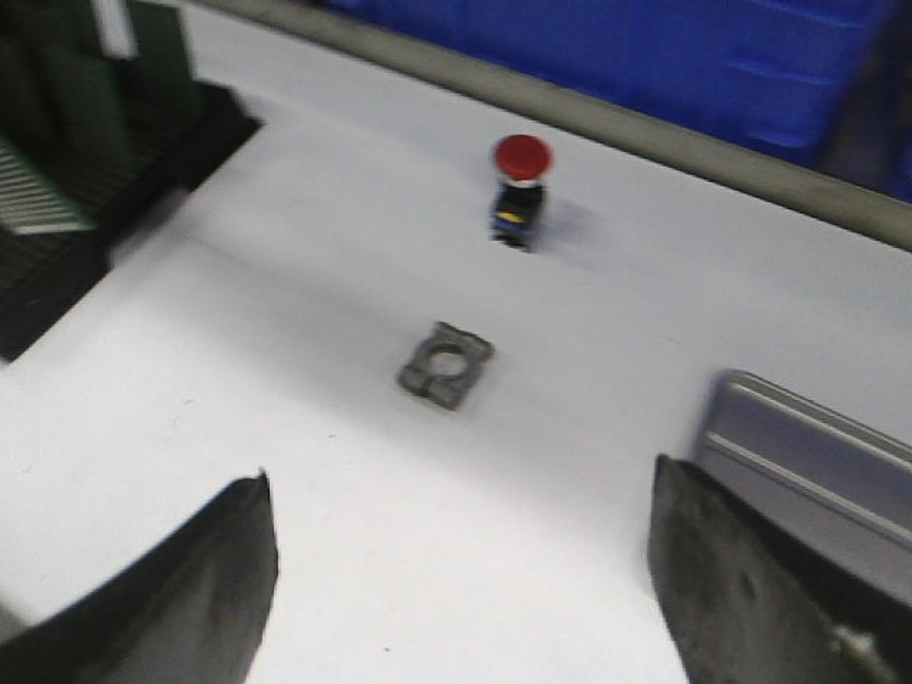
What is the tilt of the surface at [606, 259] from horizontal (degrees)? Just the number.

0

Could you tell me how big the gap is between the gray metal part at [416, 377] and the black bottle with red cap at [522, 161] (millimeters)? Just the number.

83

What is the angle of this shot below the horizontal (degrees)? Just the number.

58

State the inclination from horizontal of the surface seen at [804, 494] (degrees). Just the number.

1

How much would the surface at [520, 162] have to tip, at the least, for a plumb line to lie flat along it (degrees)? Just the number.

82

